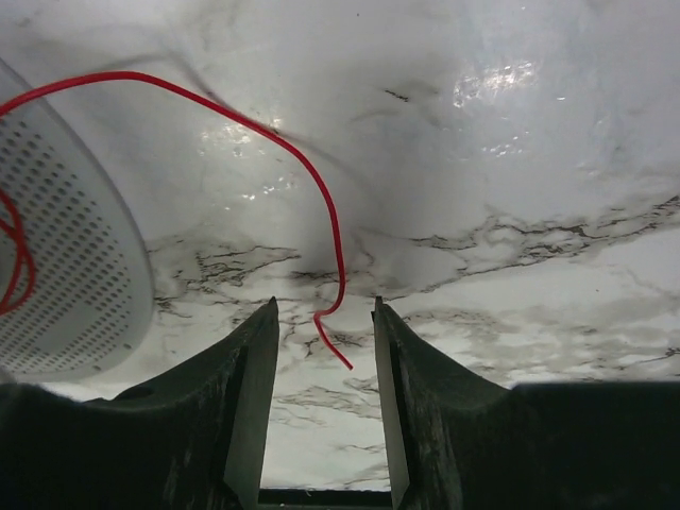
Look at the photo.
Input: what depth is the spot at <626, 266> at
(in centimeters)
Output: Roughly 14.0 cm
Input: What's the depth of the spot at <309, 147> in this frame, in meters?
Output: Roughly 0.123 m
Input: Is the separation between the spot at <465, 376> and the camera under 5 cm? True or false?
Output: False
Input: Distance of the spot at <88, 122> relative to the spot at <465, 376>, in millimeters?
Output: Roughly 127 mm
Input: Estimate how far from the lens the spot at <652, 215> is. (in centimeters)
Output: Roughly 12.7 cm
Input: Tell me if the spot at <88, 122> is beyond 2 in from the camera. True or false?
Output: True
